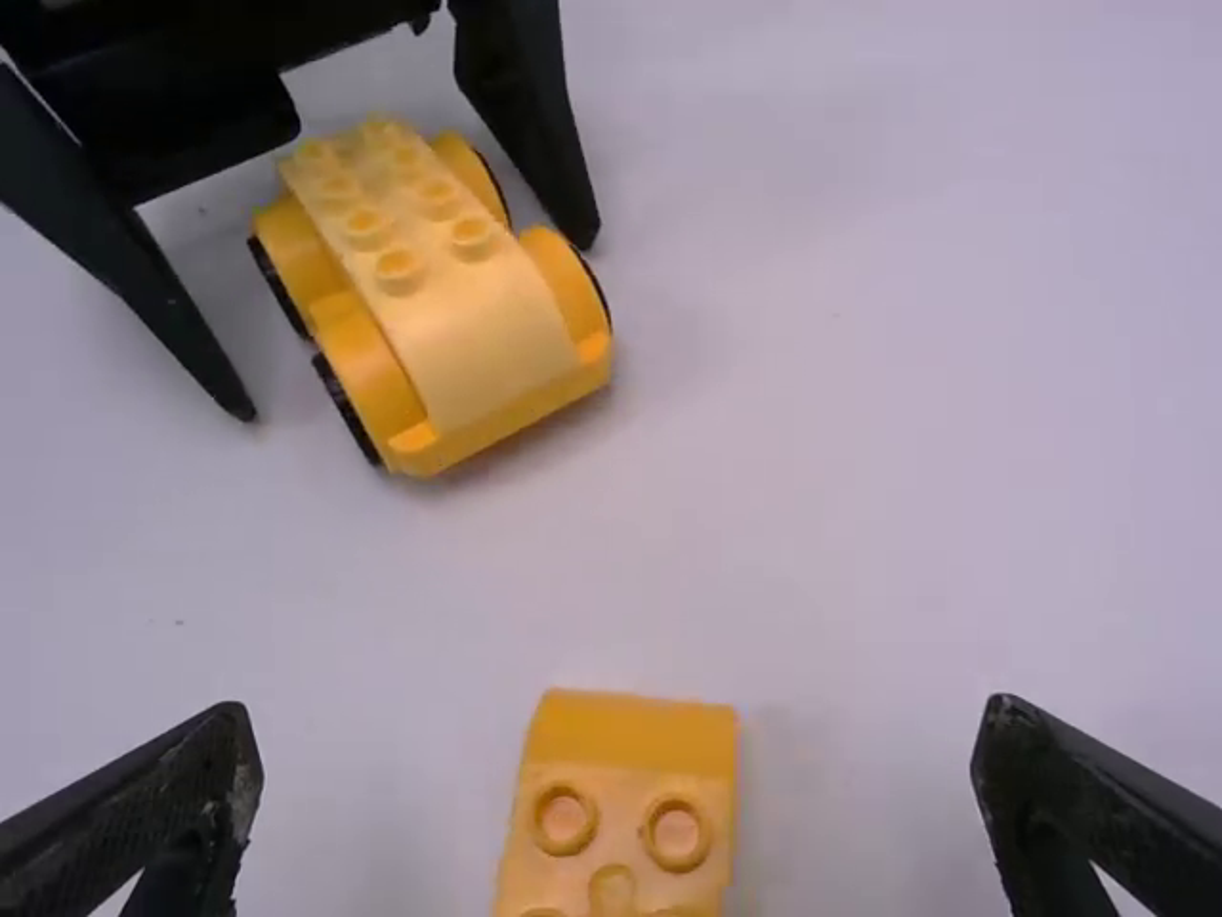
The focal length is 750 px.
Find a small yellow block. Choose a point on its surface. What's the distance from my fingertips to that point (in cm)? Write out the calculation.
Where the fingertips would meet: at (618, 741), depth ≈ 9.5 cm
Small yellow block: at (621, 767), depth ≈ 10.9 cm
Ahead = object depth - fingertip depth = 10.9 - 9.5 = 1.4 cm
Right of the fingertips ≈ 0.0 cm
Down from the fingertips ≈ 0.9 cm
Distance = √(ahead² + right² + down²) = √(1.4² + 0.0² + 0.9²) = 1.7 cm
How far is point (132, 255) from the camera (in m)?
0.153
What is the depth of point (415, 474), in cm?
15.5
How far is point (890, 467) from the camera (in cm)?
16.3
